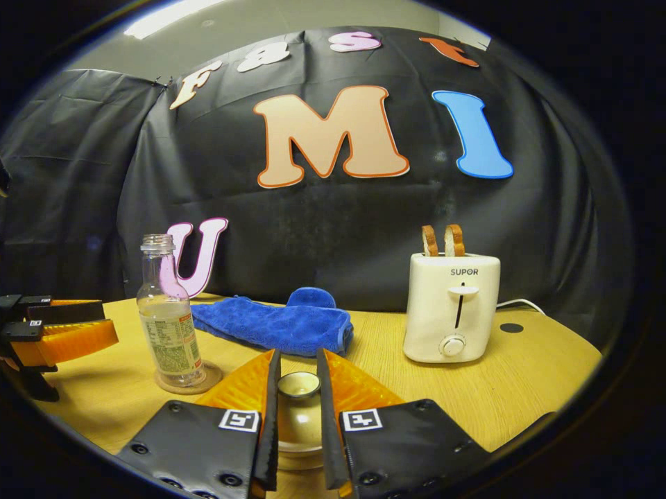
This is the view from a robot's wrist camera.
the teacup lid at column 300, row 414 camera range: 0.082 m
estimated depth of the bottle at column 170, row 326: 0.170 m
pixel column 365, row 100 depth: 0.476 m
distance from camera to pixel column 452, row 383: 0.207 m
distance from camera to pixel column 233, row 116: 0.561 m
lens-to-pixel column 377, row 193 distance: 0.507 m
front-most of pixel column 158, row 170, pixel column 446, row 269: pixel column 446, row 269
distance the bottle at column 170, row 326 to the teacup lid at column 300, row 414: 0.174 m
